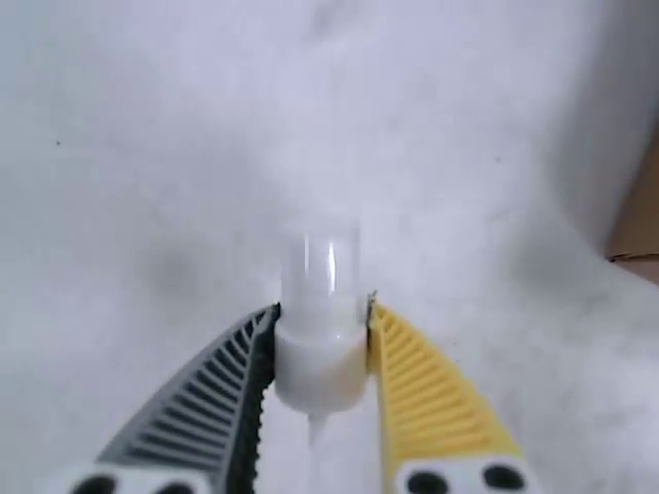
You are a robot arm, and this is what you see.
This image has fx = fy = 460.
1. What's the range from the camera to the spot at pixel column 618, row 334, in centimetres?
15.9 centimetres
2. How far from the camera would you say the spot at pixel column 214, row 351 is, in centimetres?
10.8 centimetres
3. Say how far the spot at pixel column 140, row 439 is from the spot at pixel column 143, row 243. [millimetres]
76 millimetres
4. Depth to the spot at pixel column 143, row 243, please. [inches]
5.7 inches
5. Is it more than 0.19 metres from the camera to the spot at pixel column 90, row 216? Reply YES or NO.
NO
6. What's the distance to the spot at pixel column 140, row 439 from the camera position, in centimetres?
8.3 centimetres
